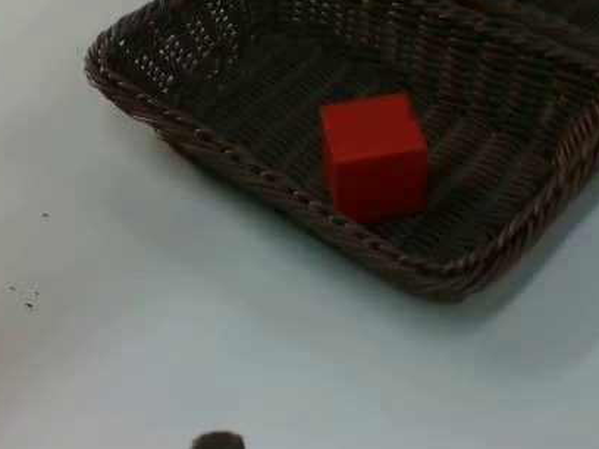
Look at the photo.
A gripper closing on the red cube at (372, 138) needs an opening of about 2in.
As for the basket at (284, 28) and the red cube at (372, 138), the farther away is the basket.
